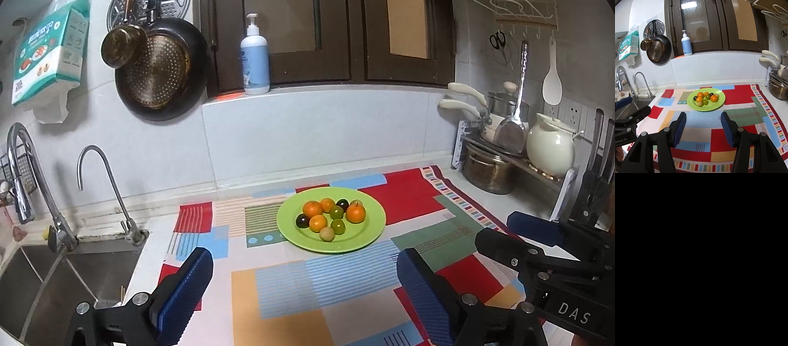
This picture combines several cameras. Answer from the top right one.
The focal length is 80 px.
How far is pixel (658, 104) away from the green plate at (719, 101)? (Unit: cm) Roughly 39 cm.
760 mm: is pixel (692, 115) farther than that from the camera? No.
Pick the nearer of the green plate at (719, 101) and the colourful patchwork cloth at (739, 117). The colourful patchwork cloth.
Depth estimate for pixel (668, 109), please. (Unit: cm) Roughly 44 cm.
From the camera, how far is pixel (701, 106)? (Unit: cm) Roughly 42 cm.
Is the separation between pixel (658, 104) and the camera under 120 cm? Yes.
